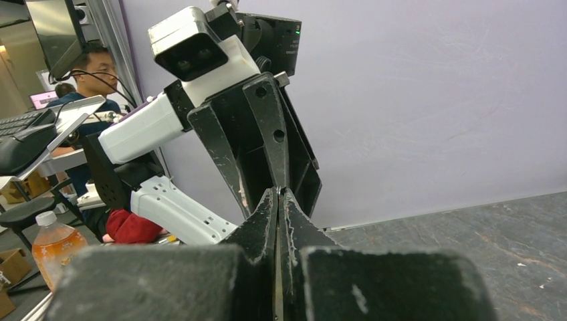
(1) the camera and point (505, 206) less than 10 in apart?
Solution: Nope
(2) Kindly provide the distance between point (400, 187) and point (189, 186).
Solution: Point (189, 186) lies at a distance from point (400, 187) of about 21 in.
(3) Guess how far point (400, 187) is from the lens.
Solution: Point (400, 187) sits 28 in from the camera.
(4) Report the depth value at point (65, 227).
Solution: From where the picture was taken, point (65, 227) is about 24 in away.
